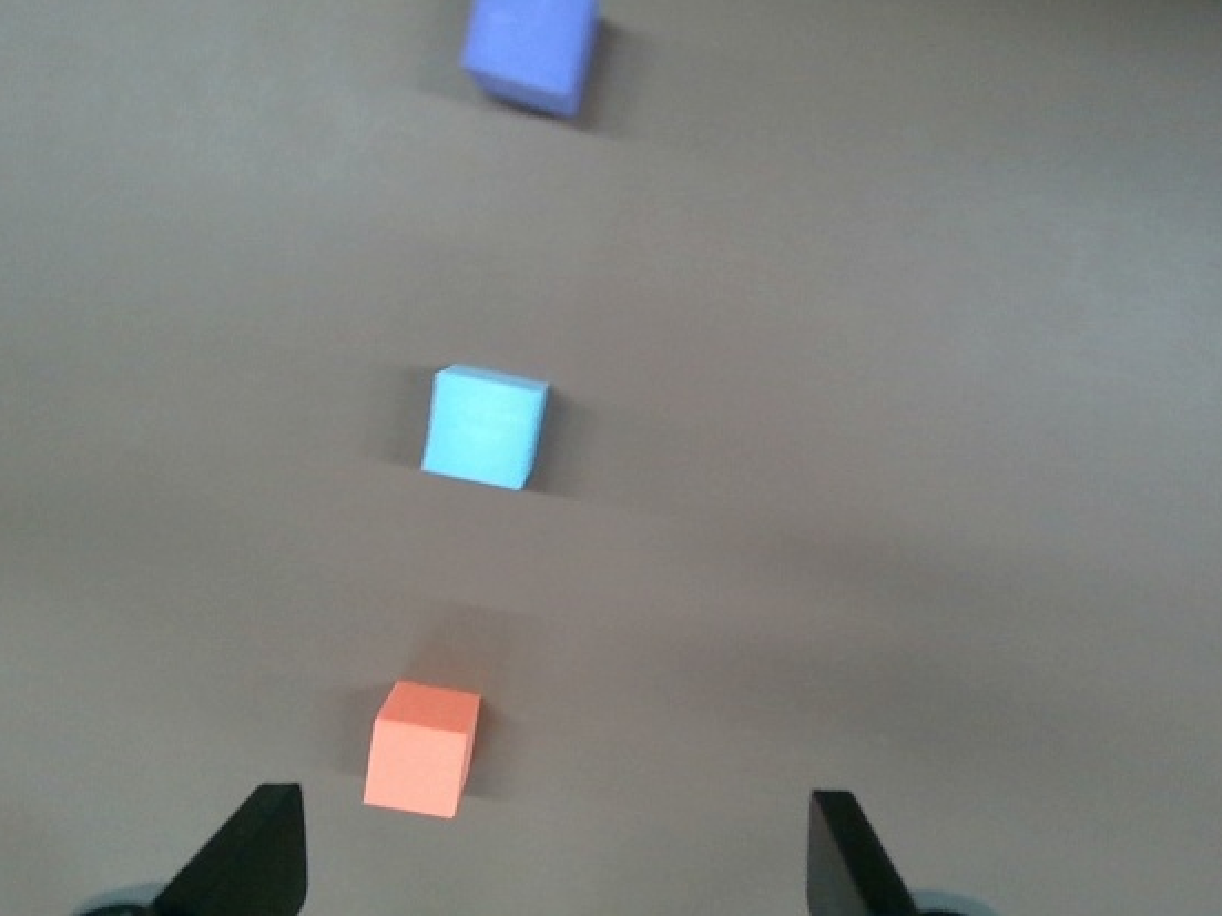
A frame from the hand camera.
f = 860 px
Determine whether the blue block at [486, 426] is narrower than 20 centimeters.
A) No
B) Yes
Answer: B
Determine whether the orange block at [420, 748] is narrower than 10 centimeters.
A) No
B) Yes
Answer: B
What's the camera depth reading for the orange block at [420, 748]?
A) 382.4 centimeters
B) 55.6 centimeters
C) 105.8 centimeters
D) 201.1 centimeters
Answer: B
What's the z-distance of the purple block at [531, 32] from the camera?
A) 21.9 centimeters
B) 45.5 centimeters
C) 94.5 centimeters
Answer: B
